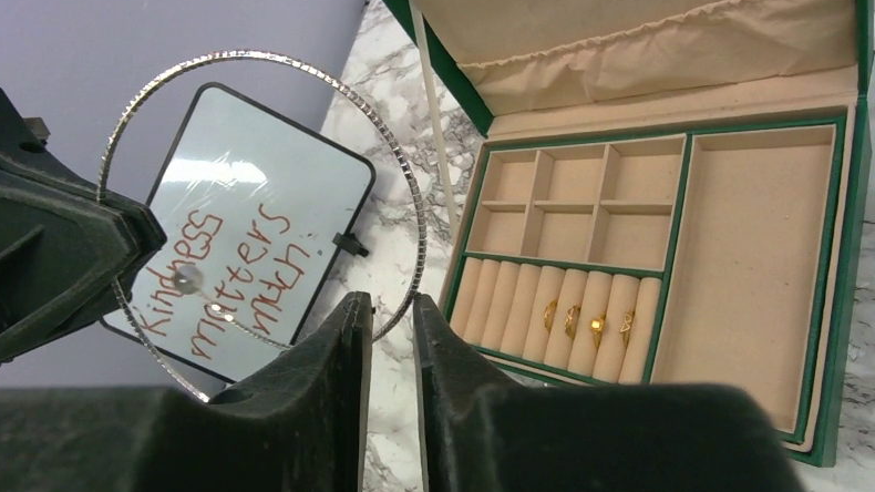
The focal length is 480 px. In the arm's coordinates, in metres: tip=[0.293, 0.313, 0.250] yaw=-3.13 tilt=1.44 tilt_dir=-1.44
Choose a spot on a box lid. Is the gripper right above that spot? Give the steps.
Box lid: at (752, 38)
Going straight down, the gripper lands at: (616, 394)
Gap right in the picture ≈ 0.121 m
Gap up in the picture ≈ 0.150 m
Picture right, in the arm's axes = (cos(yaw), sin(yaw)) = (cos(-3.13), sin(-3.13)) = (-1.000, -0.012)
Picture up, in the arm's axes = (-sin(yaw), cos(yaw)) = (0.012, -1.000)
Move = gap right × picture right + gap up × picture up = 0.121 × (-1.000, -0.012) + 0.150 × (0.012, -1.000) = (-0.119, -0.151) m
Target = tip + move = (0.293, 0.313) + (-0.119, -0.151) = (0.174, 0.162) m
Distance to move = √((-0.119)² + (-0.151)²) = 0.192 m
Lined up (within 0.02 m)? 0.192 ≥ 0.02, so no
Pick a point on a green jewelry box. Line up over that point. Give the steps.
Green jewelry box: at (665, 101)
Going straight down, the gripper lands at: (616, 394)
Gap right in the picture ≈ 0.072 m
Gap up in the picture ≈ 0.160 m
Picture right, in the arm's axes = (cos(yaw), sin(yaw)) = (cos(-3.13), sin(-3.13)) = (-1.000, -0.012)
Picture up, in the arm's axes = (-sin(yaw), cos(yaw)) = (0.012, -1.000)
Move = gap right × picture right + gap up × picture up = 0.072 × (-1.000, -0.012) + 0.160 × (0.012, -1.000) = (-0.070, -0.161) m
Target = tip + move = (0.293, 0.313) + (-0.070, -0.161) = (0.223, 0.152) m
Distance to move = √((-0.070)² + (-0.161)²) = 0.176 m
Already lined up (within 0.02 m)? 0.176 ≥ 0.02, so no
